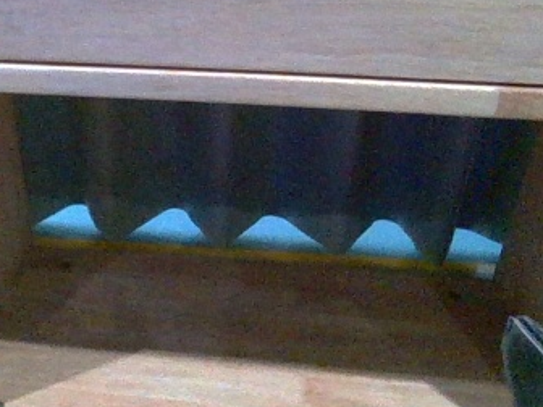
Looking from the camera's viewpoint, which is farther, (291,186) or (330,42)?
(291,186)

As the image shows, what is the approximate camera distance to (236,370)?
2.062 feet

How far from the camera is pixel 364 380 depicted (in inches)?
25.01

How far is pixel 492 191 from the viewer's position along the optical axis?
831mm

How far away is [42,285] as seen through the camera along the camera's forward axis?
28.60 inches

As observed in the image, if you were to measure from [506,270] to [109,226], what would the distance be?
49.1 centimetres

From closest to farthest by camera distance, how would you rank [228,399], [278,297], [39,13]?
1. [39,13]
2. [228,399]
3. [278,297]

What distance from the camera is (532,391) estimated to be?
9.9 centimetres

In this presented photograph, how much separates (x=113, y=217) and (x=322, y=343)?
323mm

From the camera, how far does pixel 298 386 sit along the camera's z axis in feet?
2.023

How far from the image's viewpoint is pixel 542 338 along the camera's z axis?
9.9 cm

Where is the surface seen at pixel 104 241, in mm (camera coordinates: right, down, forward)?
(-222, 51, 836)

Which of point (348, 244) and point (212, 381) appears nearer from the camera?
point (212, 381)

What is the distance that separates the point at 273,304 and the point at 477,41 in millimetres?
465

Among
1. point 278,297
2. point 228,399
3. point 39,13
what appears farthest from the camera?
point 278,297

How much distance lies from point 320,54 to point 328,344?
407 mm

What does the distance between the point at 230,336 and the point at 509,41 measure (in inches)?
17.17

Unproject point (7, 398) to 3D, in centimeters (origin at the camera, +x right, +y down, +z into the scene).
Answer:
(-24.0, 17.8, 56.1)

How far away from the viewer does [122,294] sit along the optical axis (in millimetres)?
731

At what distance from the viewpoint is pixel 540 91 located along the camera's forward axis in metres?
0.350

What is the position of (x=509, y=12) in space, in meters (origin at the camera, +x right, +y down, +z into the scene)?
(0.116, -0.095, 0.333)

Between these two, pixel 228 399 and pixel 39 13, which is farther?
pixel 228 399

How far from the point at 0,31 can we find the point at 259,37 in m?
0.142
